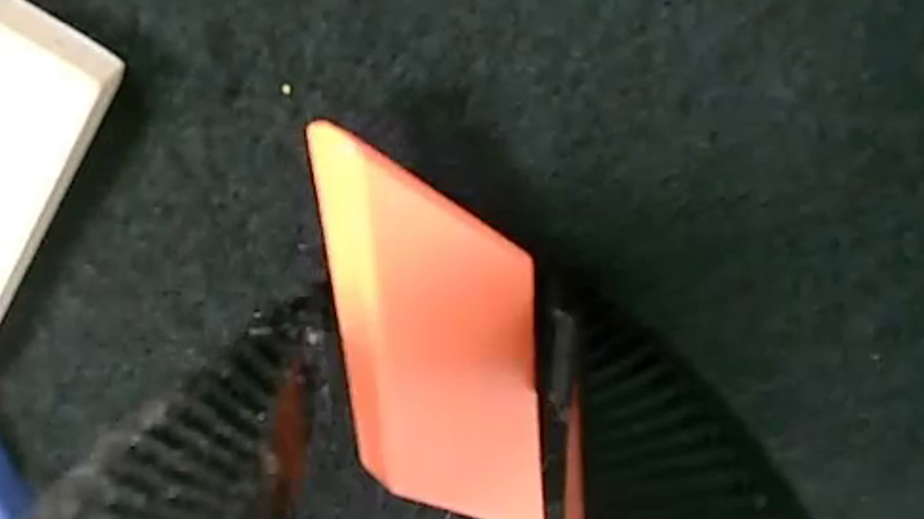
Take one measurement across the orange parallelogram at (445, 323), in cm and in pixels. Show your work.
Actual size ≈ 2.7 cm
Endpoints: (342, 341), (533, 309)
Apparent size = √((533 − 342)² + (341 − 309)²) = 194 px
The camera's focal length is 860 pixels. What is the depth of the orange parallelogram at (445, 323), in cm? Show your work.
Depth = focal length × actual size / apparent size = 860 × 2.7 / 194 = 12.0 cm
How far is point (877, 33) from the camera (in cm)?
10.3
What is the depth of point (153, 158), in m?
0.113
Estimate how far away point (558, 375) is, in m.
0.116
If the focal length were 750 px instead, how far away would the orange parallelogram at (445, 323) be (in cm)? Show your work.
Depth = focal length × actual size / apparent size = 750 × 2.7 / 194 = 10.4 cm
